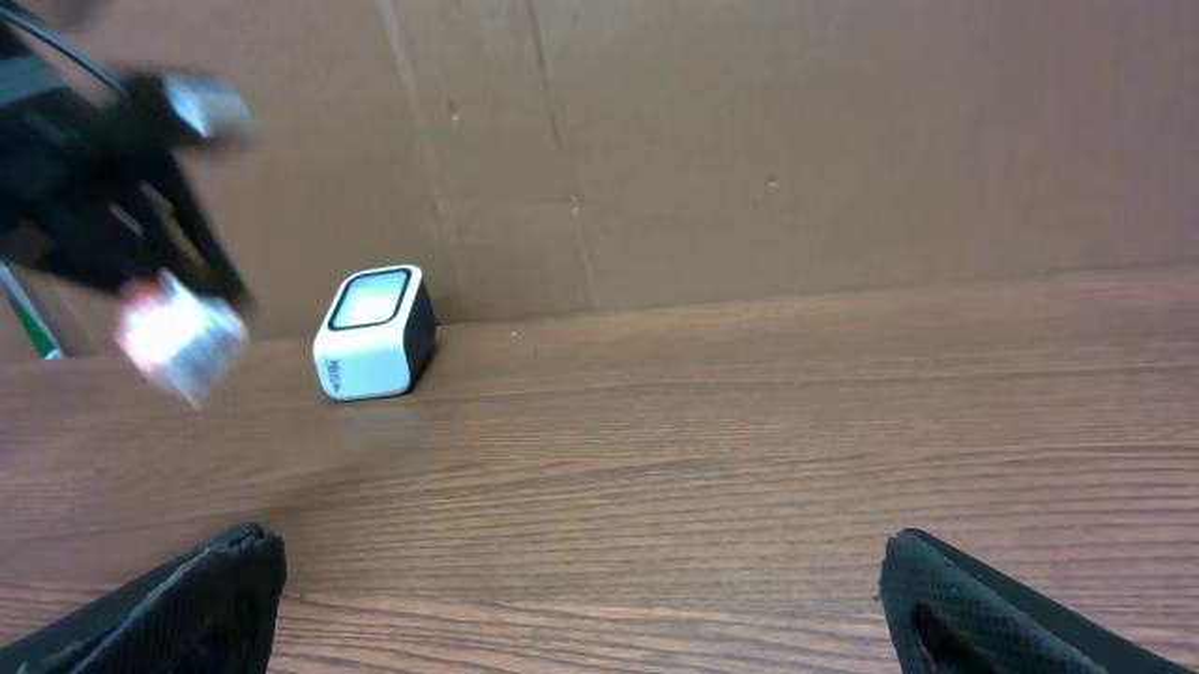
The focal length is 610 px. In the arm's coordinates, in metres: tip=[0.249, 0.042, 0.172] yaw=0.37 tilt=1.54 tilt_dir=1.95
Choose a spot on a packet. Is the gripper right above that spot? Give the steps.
Packet: at (178, 341)
Going straight down, the gripper lands: below the image
Gap right in the image ~ -0.210 m
Gap up in the image ~ 0.189 m
Image right, in the arm's axes = (cos(yaw), sin(yaw)) = (cos(0.37), sin(0.37)) = (0.932, 0.362)
Image up, in the arm's axes = (-sin(yaw), cos(yaw)) = (-0.362, 0.932)
Move = gap right * image right + gap up * image up = -0.210 * (0.932, 0.362) + 0.189 * (-0.362, 0.932) = (-0.264, 0.100) m
Goal = tip + move = (0.249, 0.042) + (-0.264, 0.100) = (-0.015, 0.142) m
Length of the move = sqrt((-0.264)**2 + 0.100**2) = 0.282 m
Lined up (within 0.02 m)? 0.282 >= 0.02, so no
